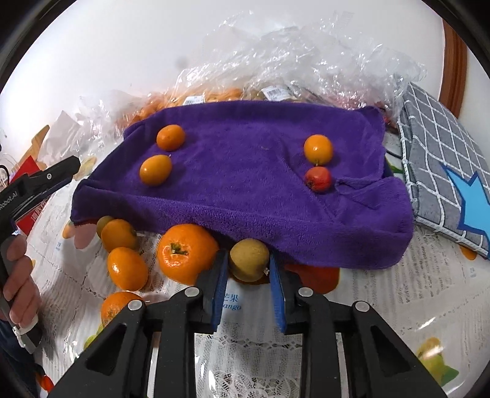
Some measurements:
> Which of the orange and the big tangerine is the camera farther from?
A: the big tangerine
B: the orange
B
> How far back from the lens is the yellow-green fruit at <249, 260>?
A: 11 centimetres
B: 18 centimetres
A
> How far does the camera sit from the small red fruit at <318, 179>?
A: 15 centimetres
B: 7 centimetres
A
